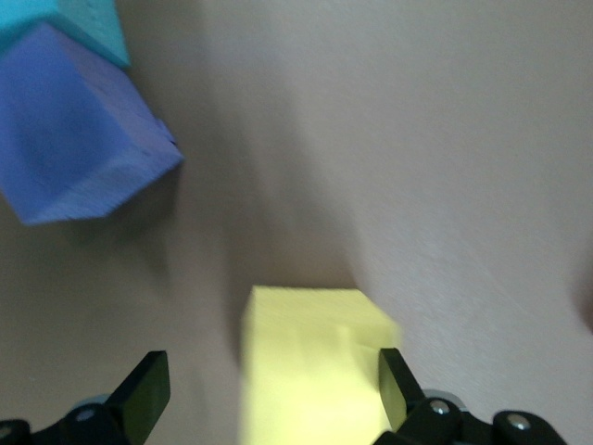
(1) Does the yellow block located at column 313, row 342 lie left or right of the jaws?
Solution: right
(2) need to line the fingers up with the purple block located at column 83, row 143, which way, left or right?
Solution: left
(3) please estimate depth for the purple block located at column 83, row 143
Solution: roughly 5.7 inches
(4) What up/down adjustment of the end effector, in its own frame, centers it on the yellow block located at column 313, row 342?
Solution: up by 0.6 inches
